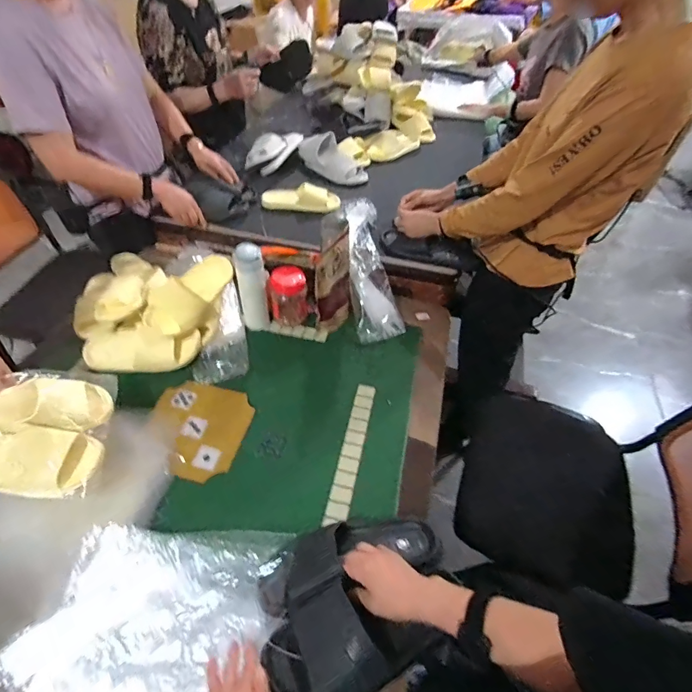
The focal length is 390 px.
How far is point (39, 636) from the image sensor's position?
52.7 cm

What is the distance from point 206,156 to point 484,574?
4.656 ft

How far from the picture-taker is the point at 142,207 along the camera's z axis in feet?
3.808

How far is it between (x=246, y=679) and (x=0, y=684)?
1.222ft

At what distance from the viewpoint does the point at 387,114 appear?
172.5cm

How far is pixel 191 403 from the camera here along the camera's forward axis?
2.813 ft

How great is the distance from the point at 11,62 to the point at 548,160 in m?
1.153

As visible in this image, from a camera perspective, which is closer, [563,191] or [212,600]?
[212,600]

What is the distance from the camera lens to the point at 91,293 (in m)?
1.024

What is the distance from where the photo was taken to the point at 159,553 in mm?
611

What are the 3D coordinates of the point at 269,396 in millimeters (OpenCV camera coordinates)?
(-175, 113, 877)

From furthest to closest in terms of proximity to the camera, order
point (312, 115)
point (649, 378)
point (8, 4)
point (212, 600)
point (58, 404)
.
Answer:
point (649, 378) → point (312, 115) → point (8, 4) → point (58, 404) → point (212, 600)

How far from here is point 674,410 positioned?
194.7cm

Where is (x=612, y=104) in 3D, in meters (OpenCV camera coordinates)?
(0.437, -0.399, 0.670)

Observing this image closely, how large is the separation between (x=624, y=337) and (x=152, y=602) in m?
2.404

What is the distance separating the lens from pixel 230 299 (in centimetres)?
105.9

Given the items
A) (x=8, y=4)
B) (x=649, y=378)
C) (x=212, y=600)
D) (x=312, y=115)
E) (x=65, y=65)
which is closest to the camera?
(x=212, y=600)

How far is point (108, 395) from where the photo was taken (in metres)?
0.733

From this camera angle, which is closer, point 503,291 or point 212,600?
point 212,600

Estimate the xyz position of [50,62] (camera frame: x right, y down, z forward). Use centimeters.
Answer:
(-68.2, -65.3, 86.2)

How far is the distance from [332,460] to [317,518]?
11.8 centimetres

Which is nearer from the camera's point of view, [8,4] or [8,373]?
[8,373]

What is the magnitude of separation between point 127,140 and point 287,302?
63.1cm
